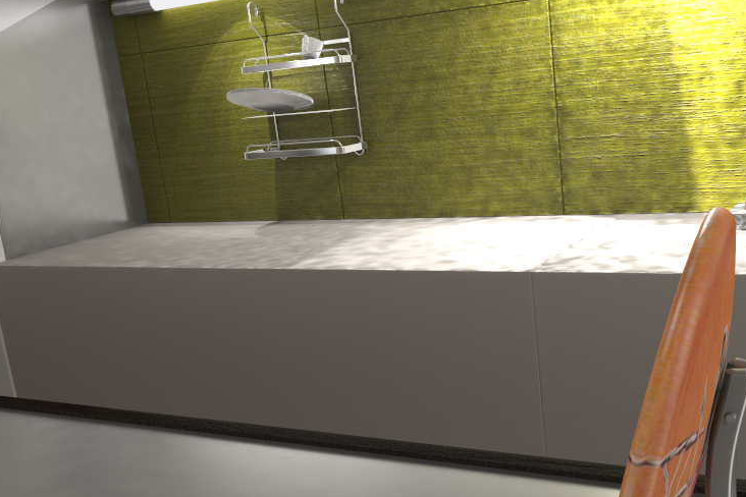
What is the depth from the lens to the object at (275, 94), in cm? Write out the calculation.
Edges: (227, 99), (312, 99)
Physical span across the line of sight ≈ 18.2 cm
Apparent span = 312 - 227 = 85 px
Focal length ≈ 900 px
Distance from the camera = focal length * physical span / apparent span = 900 * 18.2 / 85 = 192.7 cm
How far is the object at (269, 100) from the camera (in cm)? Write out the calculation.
Edges: (226, 94), (312, 104)
Physical span across the line of sight ≈ 18.5 cm
Apparent span = sqrt((312 - 226)^2 + (104 - 94)^2) = 87 px
Distance from the camera = focal length * physical span / apparent span = 900 * 18.5 / 87 = 191.4 cm
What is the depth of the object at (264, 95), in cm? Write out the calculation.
Edges: (226, 98), (312, 98)
Physical span across the line of sight ≈ 18.3 cm
Apparent span = 312 - 226 = 86 px
Distance from the camera = focal length * physical span / apparent span = 900 * 18.3 / 86 = 191.5 cm
